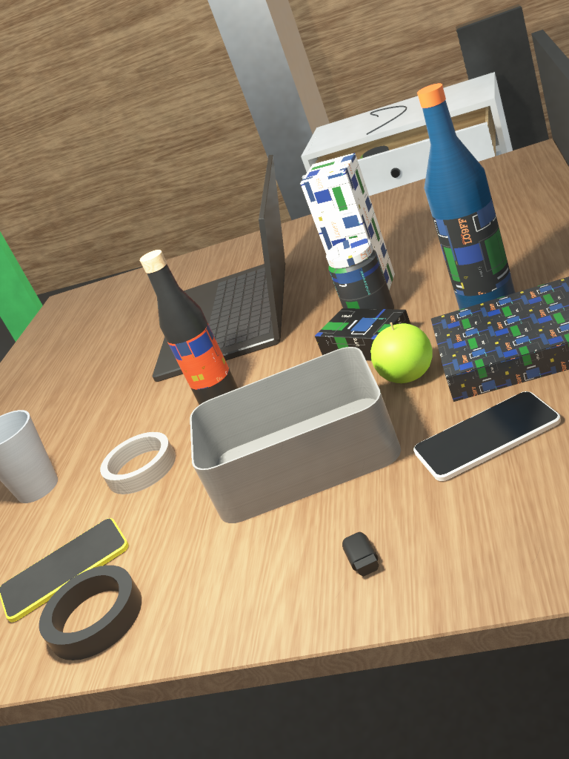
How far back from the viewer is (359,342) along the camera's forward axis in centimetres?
109.5

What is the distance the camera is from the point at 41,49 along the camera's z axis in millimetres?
3844

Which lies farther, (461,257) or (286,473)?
(461,257)

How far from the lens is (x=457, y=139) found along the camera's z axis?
3.253ft

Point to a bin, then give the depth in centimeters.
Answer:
(285, 417), 102.9 centimeters

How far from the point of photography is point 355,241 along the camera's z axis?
3.821 feet

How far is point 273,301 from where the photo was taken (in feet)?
3.952

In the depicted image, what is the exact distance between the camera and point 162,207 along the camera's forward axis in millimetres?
4181

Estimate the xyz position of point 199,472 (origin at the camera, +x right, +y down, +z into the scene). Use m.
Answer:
(-0.091, 0.100, 0.889)

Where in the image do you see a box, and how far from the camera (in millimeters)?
(358,328), 1112 millimeters

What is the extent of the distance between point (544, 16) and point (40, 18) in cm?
221.4

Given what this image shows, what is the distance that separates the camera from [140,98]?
3881 mm

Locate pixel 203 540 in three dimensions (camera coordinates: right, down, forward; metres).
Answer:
(-0.090, 0.178, 0.911)

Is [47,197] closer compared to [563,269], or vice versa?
[563,269]

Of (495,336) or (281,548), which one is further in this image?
(495,336)

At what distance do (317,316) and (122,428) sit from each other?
0.341 meters

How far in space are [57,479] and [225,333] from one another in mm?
349

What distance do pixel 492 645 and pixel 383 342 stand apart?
0.413 meters

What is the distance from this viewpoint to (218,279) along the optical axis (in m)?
1.521
